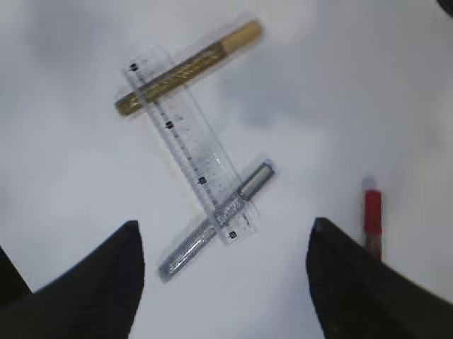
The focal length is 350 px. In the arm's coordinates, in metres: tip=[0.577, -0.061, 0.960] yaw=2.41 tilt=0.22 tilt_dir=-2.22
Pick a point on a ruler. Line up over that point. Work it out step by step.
Ruler: pixel (192, 144)
Going straight down, the gripper lands at: (224, 145)
Offset right in the picture ≈ -0.026 m
Offset up in the picture ≈ 0.001 m
Picture right, in the arm's axes = (cos(yaw), sin(yaw)) = (cos(2.41), sin(2.41)) = (-0.744, 0.668)
Picture up, in the arm's axes = (-sin(yaw), cos(yaw)) = (-0.668, -0.744)
Move = offset right × picture right + offset up × picture up = -0.026 × (-0.744, 0.668) + 0.001 × (-0.668, -0.744) = (0.019, -0.018) m
Goal = tip + move = (0.577, -0.061) + (0.019, -0.018) = (0.596, -0.079) m
Length of the move = √(0.019² + (-0.018)²) = 0.026 m
Lined up before the move (within 0.02 m)? 0.026 ≥ 0.02, so no
